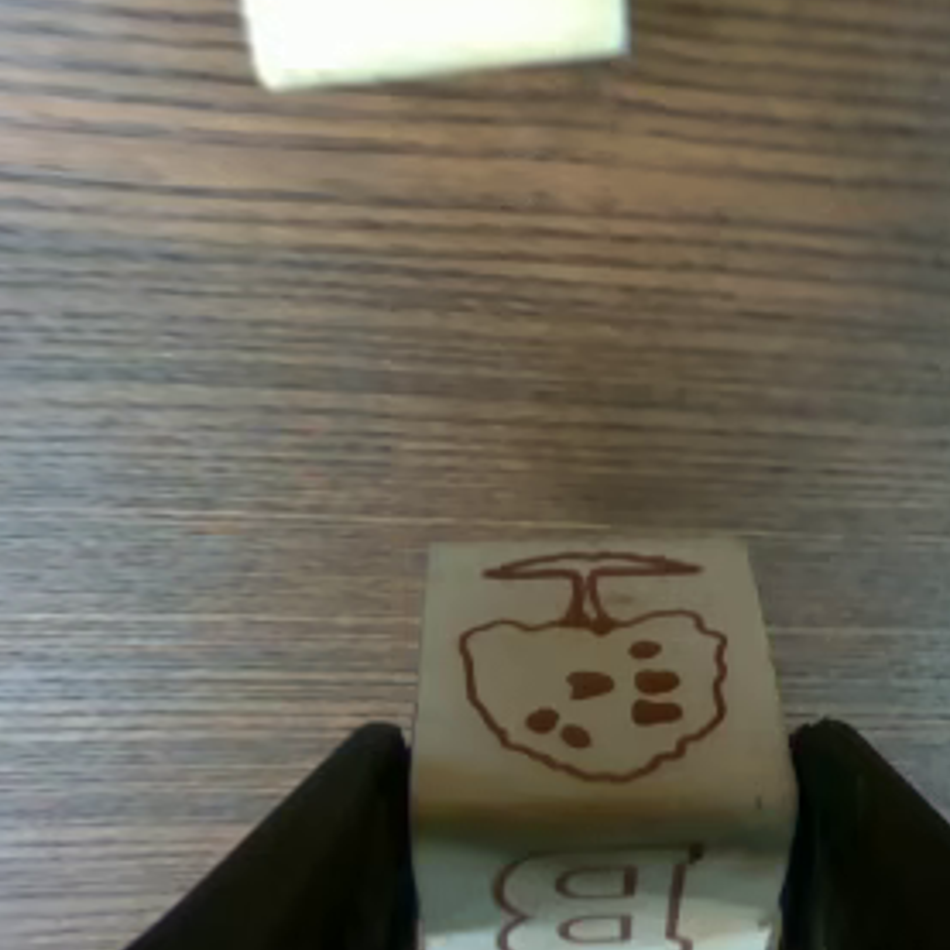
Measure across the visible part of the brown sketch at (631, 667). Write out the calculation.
True size ≈ 2.2 cm
Endpoints: (468, 667), (725, 667)
Size in the image = 725 - 468 = 257 px
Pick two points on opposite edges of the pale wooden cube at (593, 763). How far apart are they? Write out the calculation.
True size ≈ 2.9 cm
Endpoints: (413, 763), (787, 763)
Size in the image = 787 - 413 = 374 px
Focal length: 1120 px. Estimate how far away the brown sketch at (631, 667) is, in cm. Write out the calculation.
Distance = focal length * true size / size in the image = 1120 * 2.2 / 257 = 9.6 cm
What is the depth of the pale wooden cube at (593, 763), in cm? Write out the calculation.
Distance = focal length * true size / size in the image = 1120 * 2.9 / 374 = 8.7 cm
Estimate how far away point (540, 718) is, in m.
0.091
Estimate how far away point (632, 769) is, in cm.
8.7
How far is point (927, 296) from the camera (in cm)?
13.8
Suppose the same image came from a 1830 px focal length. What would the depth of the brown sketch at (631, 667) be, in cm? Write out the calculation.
Distance = focal length * true size / size in the image = 1830 * 2.2 / 257 = 15.7 cm
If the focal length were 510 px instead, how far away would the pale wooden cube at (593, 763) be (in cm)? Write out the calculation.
Distance = focal length * true size / size in the image = 510 * 2.9 / 374 = 4.0 cm
